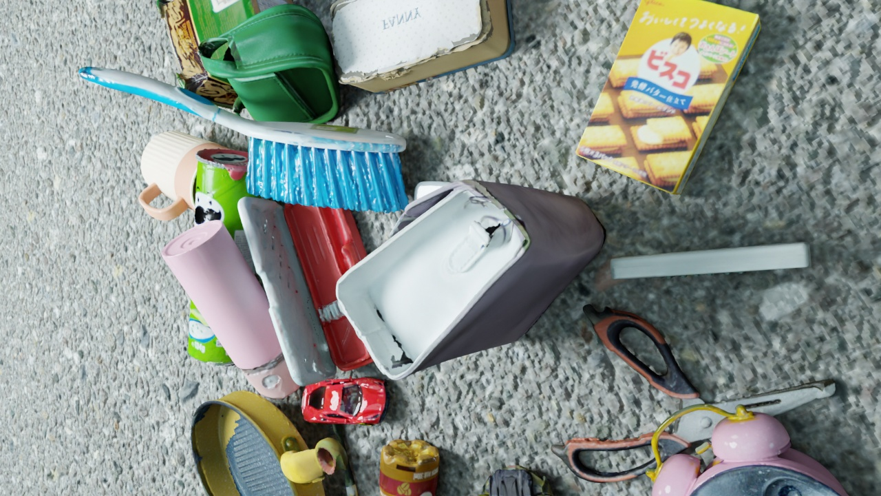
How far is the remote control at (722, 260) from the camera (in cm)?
47.0
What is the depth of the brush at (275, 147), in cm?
60.4
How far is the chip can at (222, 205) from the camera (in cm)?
70.1
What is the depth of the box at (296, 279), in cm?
64.2
